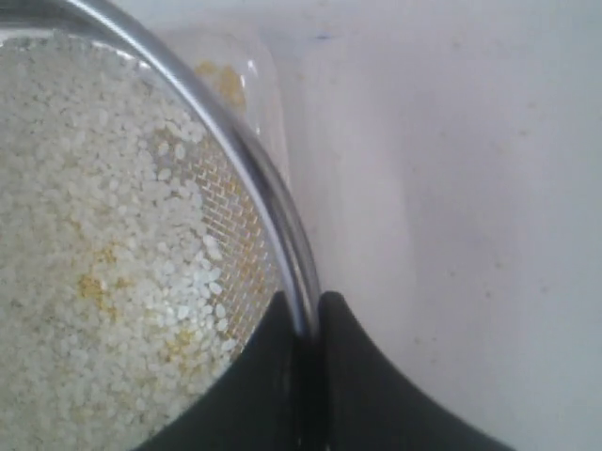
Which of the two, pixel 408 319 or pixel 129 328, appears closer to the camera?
pixel 129 328

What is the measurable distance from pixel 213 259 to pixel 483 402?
12.1cm

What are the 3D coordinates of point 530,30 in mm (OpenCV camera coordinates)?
(78, -60, 160)

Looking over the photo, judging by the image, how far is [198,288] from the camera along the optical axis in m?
0.143

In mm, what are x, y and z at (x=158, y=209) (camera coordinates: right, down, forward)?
(-44, 1, 143)

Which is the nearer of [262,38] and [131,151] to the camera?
[131,151]

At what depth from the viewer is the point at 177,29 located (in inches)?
7.08

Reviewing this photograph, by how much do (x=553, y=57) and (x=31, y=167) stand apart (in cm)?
17.5

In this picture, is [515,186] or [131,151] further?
[515,186]

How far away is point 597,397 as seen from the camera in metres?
0.173

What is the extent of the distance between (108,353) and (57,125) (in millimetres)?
73

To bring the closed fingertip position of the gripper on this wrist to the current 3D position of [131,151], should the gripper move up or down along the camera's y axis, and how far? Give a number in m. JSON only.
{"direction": "up", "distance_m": 0.051}

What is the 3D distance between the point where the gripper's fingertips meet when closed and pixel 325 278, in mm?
67

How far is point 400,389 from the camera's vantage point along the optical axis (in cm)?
7.4

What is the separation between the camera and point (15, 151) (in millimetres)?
145

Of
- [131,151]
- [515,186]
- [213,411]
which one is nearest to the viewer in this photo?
[213,411]

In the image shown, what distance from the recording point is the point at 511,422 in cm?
18.1

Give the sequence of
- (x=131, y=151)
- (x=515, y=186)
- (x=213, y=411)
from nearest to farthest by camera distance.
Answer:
1. (x=213, y=411)
2. (x=131, y=151)
3. (x=515, y=186)

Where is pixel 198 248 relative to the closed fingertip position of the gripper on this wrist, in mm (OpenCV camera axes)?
(-33, -21, 22)

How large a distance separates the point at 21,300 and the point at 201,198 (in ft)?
0.220

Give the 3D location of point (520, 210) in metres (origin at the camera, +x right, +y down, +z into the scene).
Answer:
(0.080, 0.002, 0.169)

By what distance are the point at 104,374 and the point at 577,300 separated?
16.4cm

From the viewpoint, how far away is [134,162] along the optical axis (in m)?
0.143

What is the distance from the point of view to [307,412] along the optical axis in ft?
0.314

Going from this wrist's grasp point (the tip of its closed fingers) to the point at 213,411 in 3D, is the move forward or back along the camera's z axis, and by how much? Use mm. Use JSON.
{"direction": "back", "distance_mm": 51}

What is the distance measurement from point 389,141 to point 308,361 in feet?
0.332

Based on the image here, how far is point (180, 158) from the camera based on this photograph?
5.56 inches
